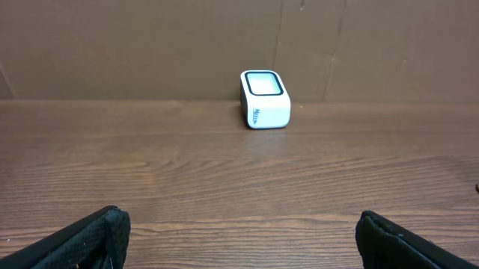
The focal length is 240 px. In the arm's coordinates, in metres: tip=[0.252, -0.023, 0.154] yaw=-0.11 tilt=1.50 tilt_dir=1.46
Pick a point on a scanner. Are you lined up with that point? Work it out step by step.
Scanner: at (263, 99)
Where the gripper would land if lowered vertically: below the image
Offset right in the image ≈ 0.053 m
Offset up in the image ≈ 0.391 m
Image right, in the arm's axes = (cos(yaw), sin(yaw)) = (cos(-0.11), sin(-0.11)) = (0.994, -0.110)
Image up, in the arm's axes = (-sin(yaw), cos(yaw)) = (0.110, 0.994)
Move = offset right * image right + offset up * image up = 0.053 * (0.994, -0.110) + 0.391 * (0.110, 0.994) = (0.096, 0.383) m
Target = tip + move = (0.252, -0.023) + (0.096, 0.383) = (0.348, 0.360) m
Distance to move = sqrt(0.096^2 + 0.383^2) = 0.395 m
Lined up (within 0.02 m)? 0.395 >= 0.02, so no
